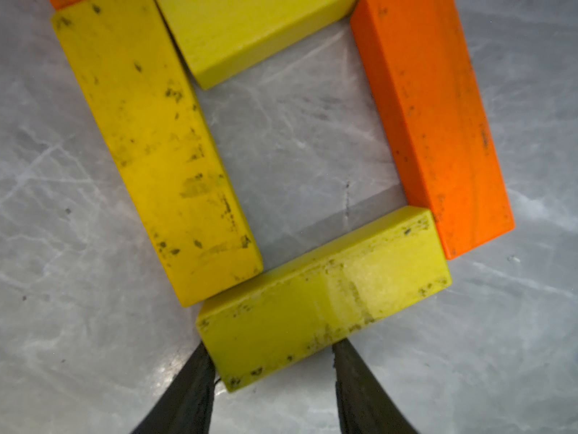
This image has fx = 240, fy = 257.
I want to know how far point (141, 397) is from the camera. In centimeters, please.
9.6 centimeters.
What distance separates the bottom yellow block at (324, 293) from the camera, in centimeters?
8.5 centimeters.
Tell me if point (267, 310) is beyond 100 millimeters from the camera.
No.
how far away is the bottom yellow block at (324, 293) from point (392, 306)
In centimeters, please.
2.5 centimeters.
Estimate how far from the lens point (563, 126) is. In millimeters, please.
108 millimeters.
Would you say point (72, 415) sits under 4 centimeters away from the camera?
No.
